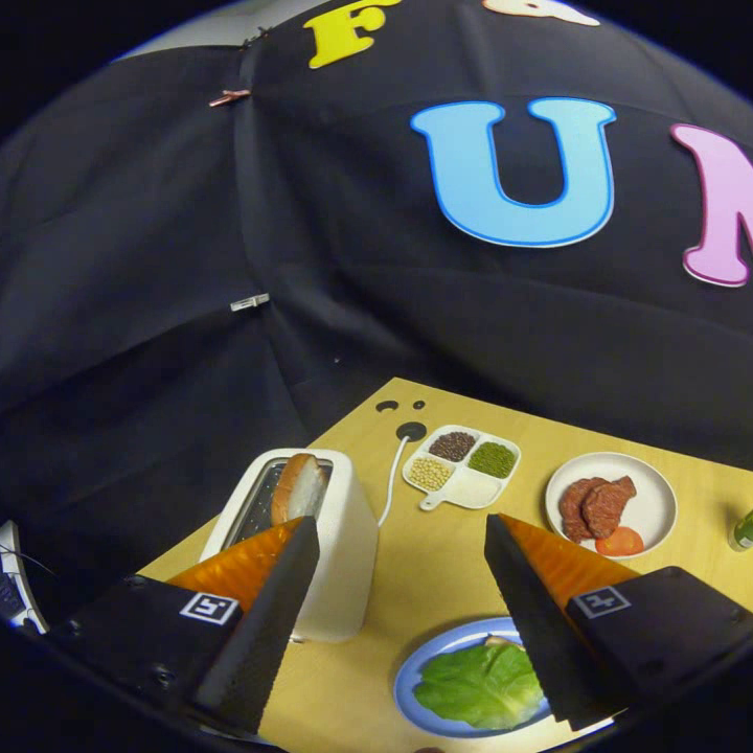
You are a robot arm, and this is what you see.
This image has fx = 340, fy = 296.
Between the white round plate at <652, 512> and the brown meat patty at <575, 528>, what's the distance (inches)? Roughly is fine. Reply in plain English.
~5 inches
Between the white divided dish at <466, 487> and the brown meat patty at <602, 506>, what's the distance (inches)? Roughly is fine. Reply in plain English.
It comes to 8 inches.
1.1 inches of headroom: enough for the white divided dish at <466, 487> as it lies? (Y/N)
Y
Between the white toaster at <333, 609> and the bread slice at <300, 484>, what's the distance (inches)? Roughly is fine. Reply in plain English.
Straight line: 5 inches.
